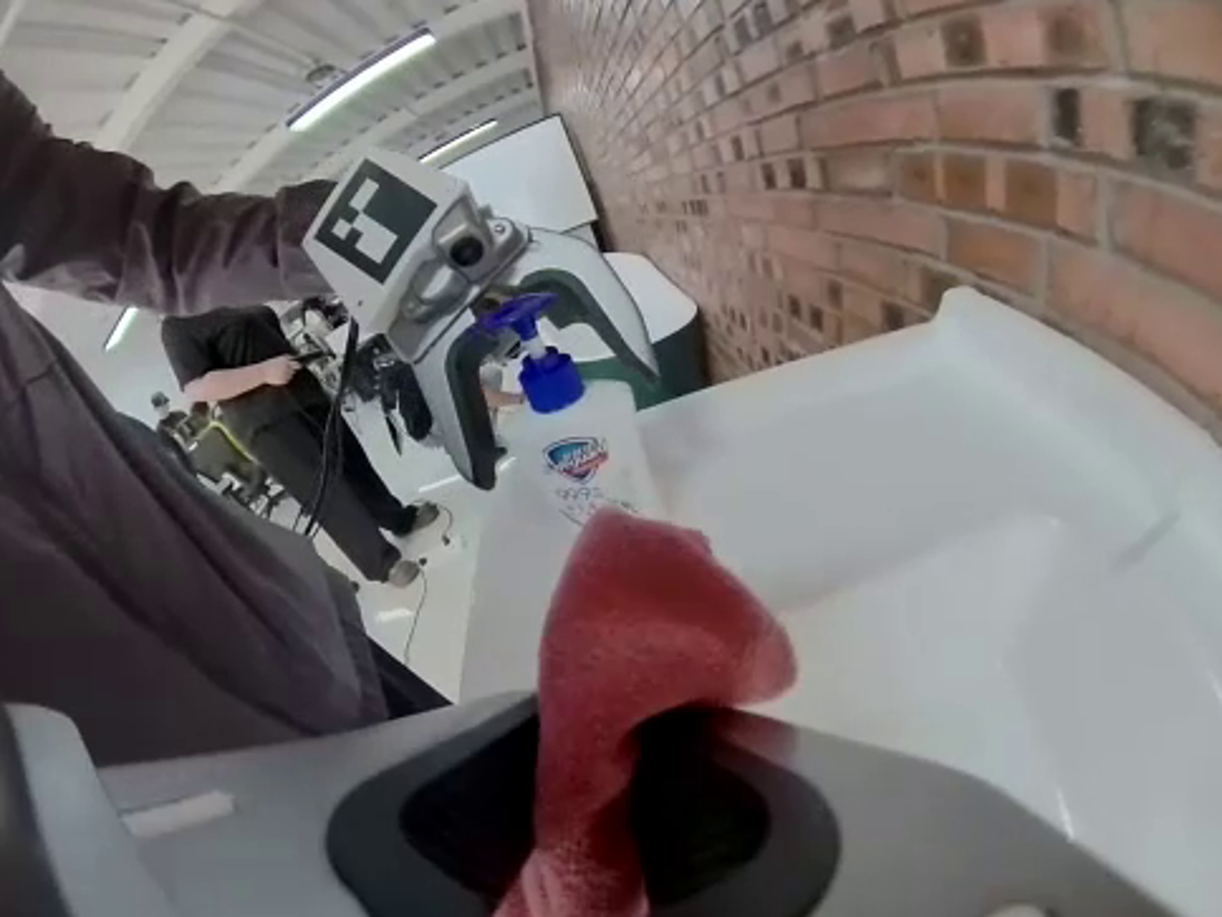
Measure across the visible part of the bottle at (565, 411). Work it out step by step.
True size ≈ 6.8 cm
Edges: (506, 427), (631, 395)
Size in the image = √((631 − 506)² + (427 − 395)²) = 129 px
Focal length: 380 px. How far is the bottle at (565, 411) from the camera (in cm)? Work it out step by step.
Distance = focal length × true size / size in the image = 380 × 6.8 / 129 = 20.0 cm
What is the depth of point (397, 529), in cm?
180.8
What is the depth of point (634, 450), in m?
0.201
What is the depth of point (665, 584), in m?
0.093
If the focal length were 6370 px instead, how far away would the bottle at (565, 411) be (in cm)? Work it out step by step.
Distance = focal length × true size / size in the image = 6370 × 6.8 / 129 = 335.8 cm
